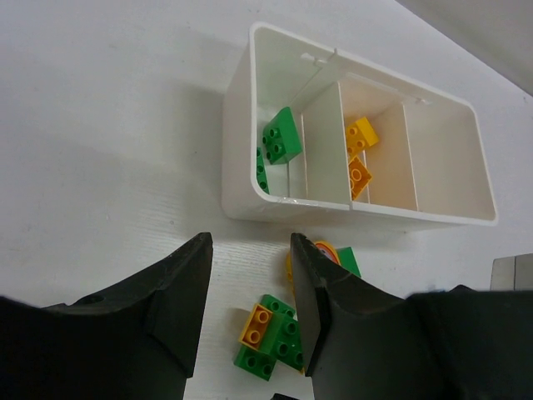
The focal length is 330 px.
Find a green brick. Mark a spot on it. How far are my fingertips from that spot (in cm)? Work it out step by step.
Where the fingertips would meet: pixel (255, 240), depth ~ 14.9 cm
Green brick: pixel (281, 143), depth ~ 30.1 cm
Ahead = object depth - fingertip depth = 30.1 - 14.9 = 15.2 cm
Right of the fingertips ~ 1.8 cm
Down from the fingertips ~ -7.2 cm
Total distance = sqrt(ahead**2 + right**2 + down**2) = sqrt(15.2**2 + 1.8**2 + (-7.2)**2) = 16.9 cm
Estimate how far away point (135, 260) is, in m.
0.248
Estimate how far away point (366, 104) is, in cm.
34.5
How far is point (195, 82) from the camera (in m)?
0.310
